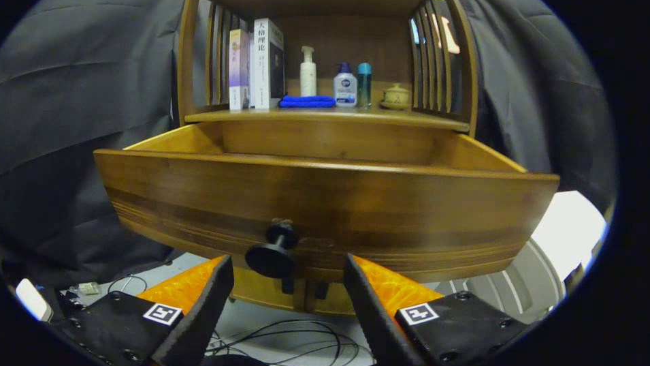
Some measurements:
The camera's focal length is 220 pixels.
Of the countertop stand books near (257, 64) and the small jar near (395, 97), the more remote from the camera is the small jar.
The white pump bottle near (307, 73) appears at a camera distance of 53 cm.
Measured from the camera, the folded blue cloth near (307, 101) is 51 cm away.
